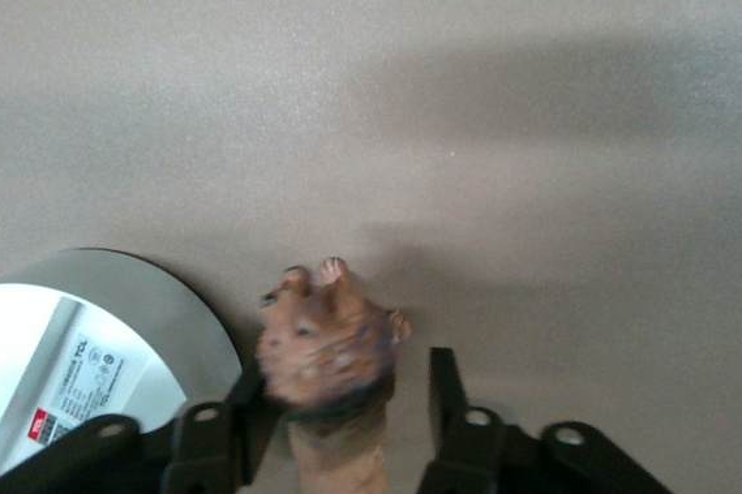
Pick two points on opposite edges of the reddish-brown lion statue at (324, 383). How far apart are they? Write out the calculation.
Real size ≈ 3.3 cm
Edge pixels: (265, 383), (394, 383)
Size in the image = 394 − 265 = 129 px
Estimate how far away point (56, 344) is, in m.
0.17
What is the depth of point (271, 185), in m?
0.18
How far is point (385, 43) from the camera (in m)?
0.17
